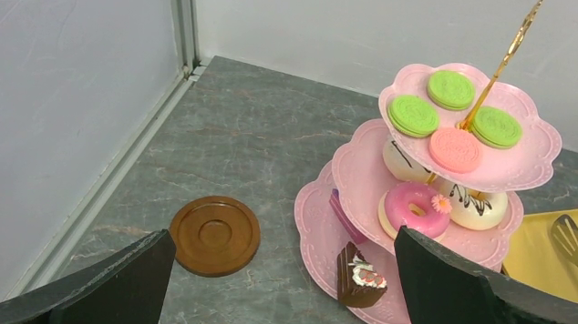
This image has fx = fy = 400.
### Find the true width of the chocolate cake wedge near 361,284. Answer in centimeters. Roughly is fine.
6 cm

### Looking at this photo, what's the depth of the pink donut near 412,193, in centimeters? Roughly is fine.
39 cm

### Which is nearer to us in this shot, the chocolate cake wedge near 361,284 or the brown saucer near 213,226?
The chocolate cake wedge

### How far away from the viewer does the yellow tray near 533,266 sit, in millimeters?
506 mm

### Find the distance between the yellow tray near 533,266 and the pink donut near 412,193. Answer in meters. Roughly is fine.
0.25 m

